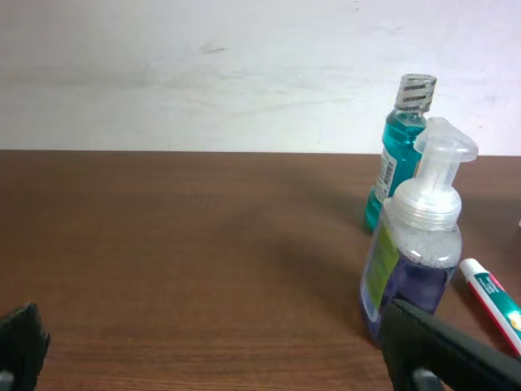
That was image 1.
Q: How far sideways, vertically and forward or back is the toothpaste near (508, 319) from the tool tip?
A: Right 0.240 m, down 0.144 m and forward 0.142 m.
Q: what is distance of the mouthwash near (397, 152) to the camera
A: 0.360 m.
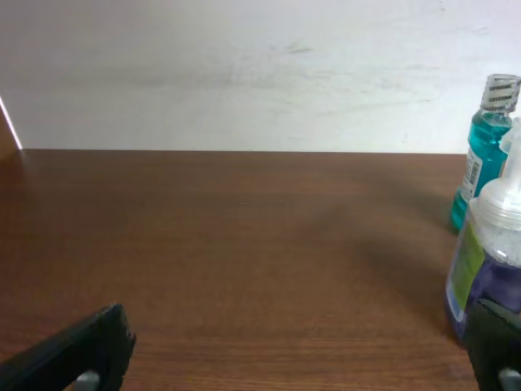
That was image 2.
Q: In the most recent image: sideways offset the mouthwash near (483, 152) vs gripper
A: Right 0.187 m.
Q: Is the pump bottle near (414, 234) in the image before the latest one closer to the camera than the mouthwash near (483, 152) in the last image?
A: Yes.
